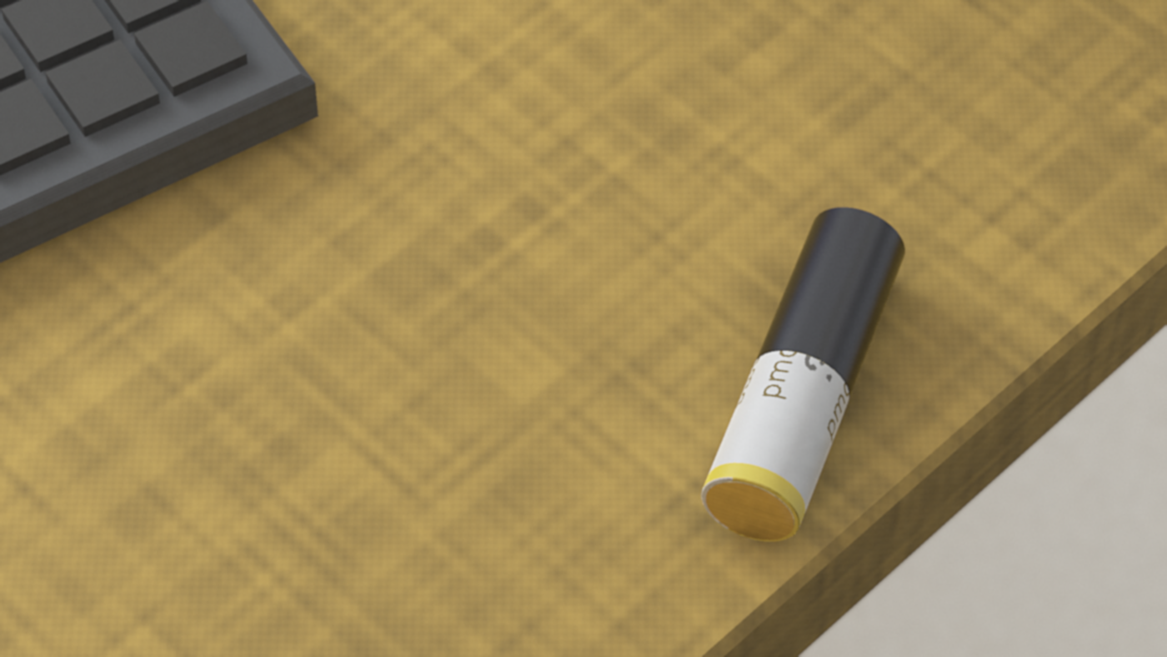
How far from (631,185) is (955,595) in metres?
0.939

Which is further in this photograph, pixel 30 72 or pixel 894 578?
pixel 894 578

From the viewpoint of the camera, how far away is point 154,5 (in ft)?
2.058

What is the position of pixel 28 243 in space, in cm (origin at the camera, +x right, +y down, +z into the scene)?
(-10.5, -1.6, 60.9)

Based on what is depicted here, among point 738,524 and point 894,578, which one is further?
point 894,578

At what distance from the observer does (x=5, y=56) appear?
0.619m

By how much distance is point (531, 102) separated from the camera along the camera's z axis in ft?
2.087

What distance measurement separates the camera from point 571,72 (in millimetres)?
641

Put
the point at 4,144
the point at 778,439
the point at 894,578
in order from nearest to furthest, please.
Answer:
1. the point at 778,439
2. the point at 4,144
3. the point at 894,578

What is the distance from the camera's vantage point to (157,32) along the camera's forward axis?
0.623 metres

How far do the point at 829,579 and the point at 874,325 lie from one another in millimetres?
48

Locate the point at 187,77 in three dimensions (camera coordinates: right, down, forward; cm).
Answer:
(-7.6, -4.8, 61.7)

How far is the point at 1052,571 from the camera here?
5.063 feet

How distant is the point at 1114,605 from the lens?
60.32 inches

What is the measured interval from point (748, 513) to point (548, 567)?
0.037 meters

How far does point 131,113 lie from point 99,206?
0.019m

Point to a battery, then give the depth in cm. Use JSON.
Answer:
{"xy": [803, 375], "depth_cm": 57.5}

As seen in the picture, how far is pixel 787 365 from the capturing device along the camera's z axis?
57.6 cm
